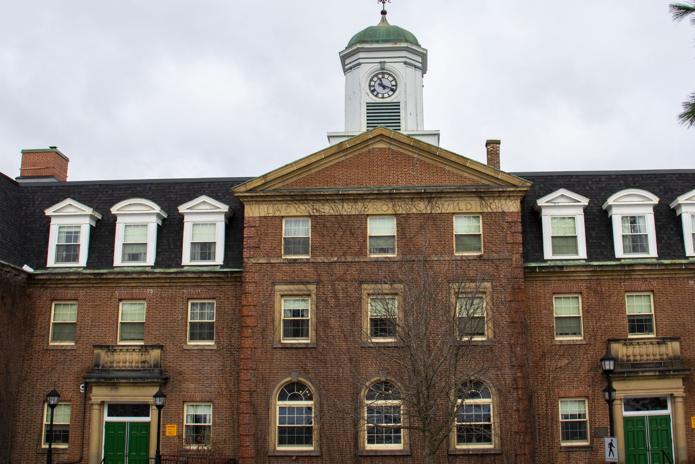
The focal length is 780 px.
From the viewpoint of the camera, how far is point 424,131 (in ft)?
108

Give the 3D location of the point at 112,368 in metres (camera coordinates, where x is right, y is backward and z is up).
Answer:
(-8.31, -28.36, -4.84)

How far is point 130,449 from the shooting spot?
28.4 metres

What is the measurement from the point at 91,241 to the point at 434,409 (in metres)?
15.7

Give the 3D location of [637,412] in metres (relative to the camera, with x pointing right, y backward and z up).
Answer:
(10.13, -26.83, -6.29)

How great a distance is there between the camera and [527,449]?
84.5 ft

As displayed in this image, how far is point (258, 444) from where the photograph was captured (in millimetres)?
26491

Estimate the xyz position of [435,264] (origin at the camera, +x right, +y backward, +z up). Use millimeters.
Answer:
(3058, -27071, -1120)

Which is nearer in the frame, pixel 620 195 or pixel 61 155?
pixel 620 195

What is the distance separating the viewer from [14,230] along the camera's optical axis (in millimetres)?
30694

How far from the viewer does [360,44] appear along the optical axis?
3301 centimetres

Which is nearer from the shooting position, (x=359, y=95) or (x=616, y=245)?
(x=616, y=245)

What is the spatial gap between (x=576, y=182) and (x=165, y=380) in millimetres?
17281

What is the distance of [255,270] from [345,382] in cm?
505

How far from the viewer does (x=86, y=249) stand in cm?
3004

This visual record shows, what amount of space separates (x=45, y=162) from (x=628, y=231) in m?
24.6

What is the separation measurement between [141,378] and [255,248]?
601 cm

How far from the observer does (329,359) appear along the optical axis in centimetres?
2695

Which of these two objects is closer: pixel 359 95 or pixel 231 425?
pixel 231 425

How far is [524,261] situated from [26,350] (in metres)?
18.4

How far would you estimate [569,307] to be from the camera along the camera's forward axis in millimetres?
27942
